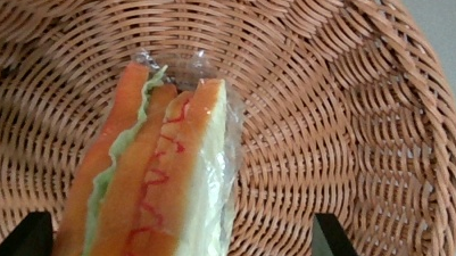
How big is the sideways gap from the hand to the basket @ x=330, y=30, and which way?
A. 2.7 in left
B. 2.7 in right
B. 2.7 in right
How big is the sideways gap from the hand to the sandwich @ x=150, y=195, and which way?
0.5 in left.
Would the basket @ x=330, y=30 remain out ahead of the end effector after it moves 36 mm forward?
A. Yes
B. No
A. Yes
